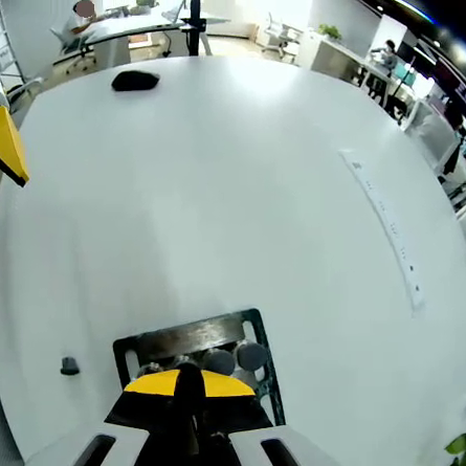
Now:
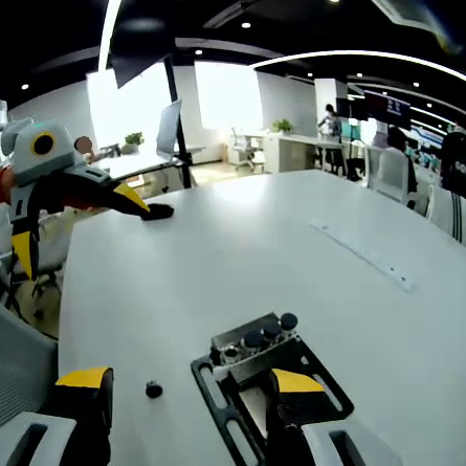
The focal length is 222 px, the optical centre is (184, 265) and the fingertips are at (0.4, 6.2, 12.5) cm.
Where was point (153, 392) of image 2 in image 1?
[69, 372]
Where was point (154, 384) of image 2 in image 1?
[71, 363]
